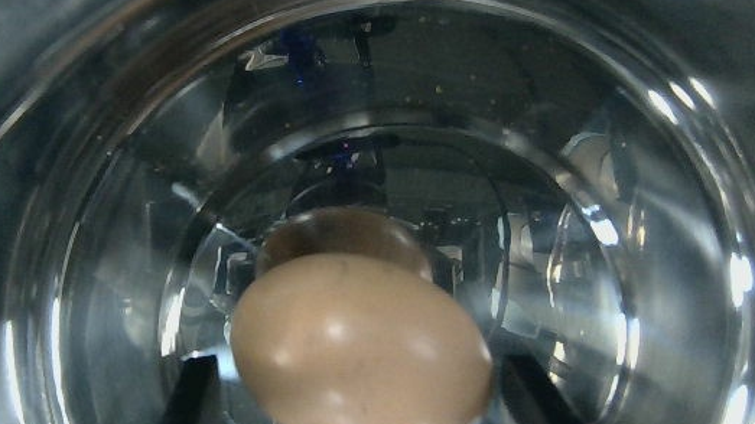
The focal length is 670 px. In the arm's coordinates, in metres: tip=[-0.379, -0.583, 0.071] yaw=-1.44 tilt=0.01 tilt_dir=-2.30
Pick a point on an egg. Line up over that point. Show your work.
Egg: at (361, 355)
Spot straight below the gripper: (358, 387)
Offset right in the image ≈ -0.002 m
Offset up in the image ≈ 0.019 m
Image right, in the arm's axes = (cos(yaw), sin(yaw)) = (cos(-1.44), sin(-1.44)) = (0.130, -0.991)
Image up, in the arm's axes = (-sin(yaw), cos(yaw)) = (0.991, 0.130)
Move = offset right × image right + offset up × image up = -0.002 × (0.130, -0.991) + 0.019 × (0.991, 0.130) = (0.019, 0.004) m
Target = tip + move = (-0.379, -0.583) + (0.019, 0.004) = (-0.360, -0.579) m
Distance to move = √(0.019² + 0.004²) = 0.019 m
Lined up before moving (within 0.02 m)? 0.019 < 0.02, so yes
